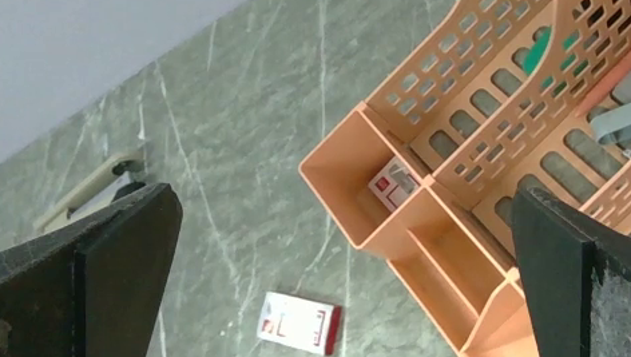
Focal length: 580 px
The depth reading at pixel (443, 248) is 16.9 in.
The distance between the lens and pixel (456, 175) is 15.1 in.
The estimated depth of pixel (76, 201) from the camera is 26.0 in.
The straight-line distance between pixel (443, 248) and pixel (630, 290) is 13.9 in.
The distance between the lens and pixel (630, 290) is 3.2 in.
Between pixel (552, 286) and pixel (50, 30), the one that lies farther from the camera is pixel (50, 30).
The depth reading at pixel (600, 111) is 15.8 in.
